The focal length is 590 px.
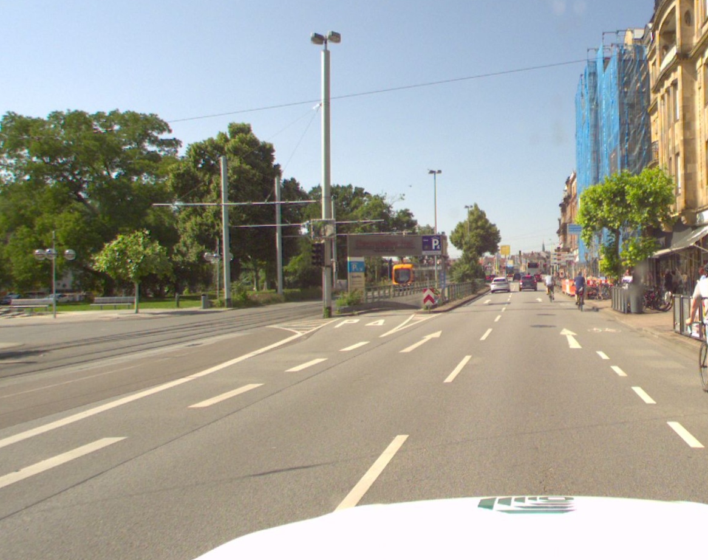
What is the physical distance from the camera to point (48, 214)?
65053mm

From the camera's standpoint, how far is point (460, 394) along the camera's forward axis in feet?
25.1

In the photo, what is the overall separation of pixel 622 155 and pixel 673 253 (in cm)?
809

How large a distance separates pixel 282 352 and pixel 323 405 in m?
7.16

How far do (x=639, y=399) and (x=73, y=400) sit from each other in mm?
8362

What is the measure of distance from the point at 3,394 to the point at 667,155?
27.7m

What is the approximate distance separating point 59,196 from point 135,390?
58107 millimetres

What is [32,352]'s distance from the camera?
20.2 m

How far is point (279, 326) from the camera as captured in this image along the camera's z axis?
25.3 meters

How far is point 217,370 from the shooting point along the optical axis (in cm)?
1283

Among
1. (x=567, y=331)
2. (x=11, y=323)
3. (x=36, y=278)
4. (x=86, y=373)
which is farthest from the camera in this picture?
(x=36, y=278)

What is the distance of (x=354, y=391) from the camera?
8.78 metres

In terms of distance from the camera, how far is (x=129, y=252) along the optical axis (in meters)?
39.3

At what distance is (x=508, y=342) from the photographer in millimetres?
13259

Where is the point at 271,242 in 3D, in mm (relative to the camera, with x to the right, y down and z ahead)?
(-6569, -3327, 56426)

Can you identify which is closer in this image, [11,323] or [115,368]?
[115,368]

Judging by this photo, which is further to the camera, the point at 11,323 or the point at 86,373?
the point at 11,323

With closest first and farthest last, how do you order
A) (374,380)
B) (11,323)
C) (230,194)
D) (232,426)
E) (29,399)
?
(232,426) → (374,380) → (29,399) → (11,323) → (230,194)

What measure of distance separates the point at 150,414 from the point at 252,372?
11.5 ft

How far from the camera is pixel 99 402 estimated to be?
397 inches

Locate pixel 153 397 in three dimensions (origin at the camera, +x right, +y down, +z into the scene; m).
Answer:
(-2.73, 1.70, 9.78)

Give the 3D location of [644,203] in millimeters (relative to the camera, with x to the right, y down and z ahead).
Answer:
(11909, -3107, 22139)

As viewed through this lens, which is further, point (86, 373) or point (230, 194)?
point (230, 194)
